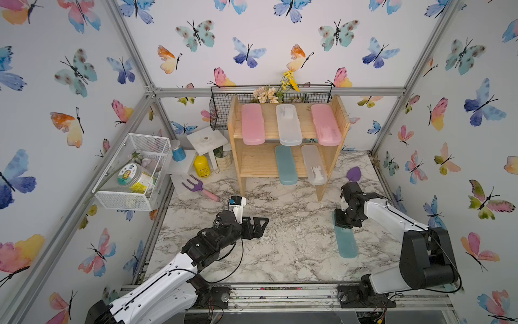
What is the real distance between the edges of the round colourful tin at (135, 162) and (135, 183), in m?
0.07
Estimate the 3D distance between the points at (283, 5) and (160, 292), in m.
0.96
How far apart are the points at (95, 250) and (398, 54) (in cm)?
136.1
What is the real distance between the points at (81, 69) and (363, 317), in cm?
128.4
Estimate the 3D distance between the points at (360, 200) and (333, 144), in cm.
20.0
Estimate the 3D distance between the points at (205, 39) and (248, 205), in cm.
73.7
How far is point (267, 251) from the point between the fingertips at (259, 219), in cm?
19.1
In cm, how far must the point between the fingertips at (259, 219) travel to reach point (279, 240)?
19.6
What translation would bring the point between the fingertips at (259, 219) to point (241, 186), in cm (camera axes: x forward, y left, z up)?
16.0, 8.9, 11.0
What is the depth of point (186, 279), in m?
0.52
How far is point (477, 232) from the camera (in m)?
0.65
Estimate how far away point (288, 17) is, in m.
0.76
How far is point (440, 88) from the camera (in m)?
0.93
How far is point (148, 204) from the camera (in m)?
0.65
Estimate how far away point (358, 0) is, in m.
0.72
